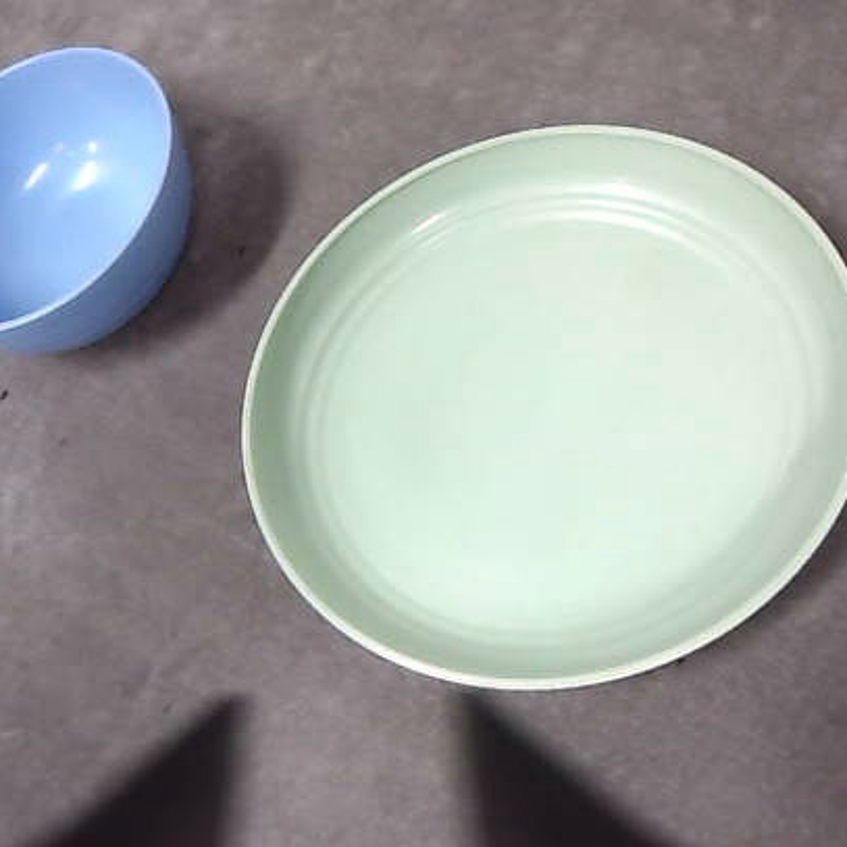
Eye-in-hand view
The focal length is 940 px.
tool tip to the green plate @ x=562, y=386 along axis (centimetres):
21
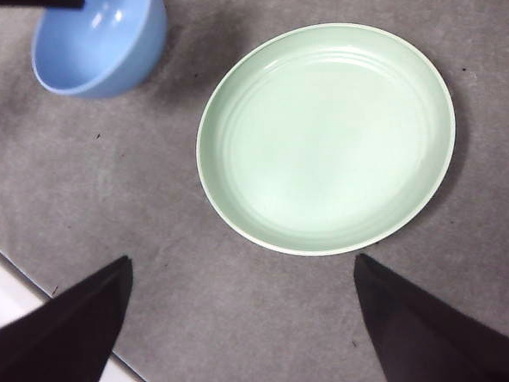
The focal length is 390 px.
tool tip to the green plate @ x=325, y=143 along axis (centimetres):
20
